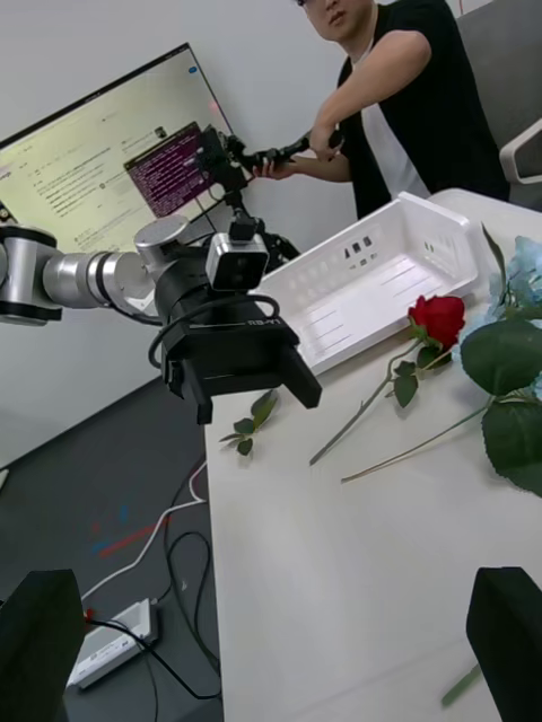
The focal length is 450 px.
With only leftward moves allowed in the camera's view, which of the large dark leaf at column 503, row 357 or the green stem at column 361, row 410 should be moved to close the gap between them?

the large dark leaf

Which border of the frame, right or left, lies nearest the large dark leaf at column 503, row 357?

right

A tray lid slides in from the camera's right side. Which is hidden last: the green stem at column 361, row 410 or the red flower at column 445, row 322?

the green stem

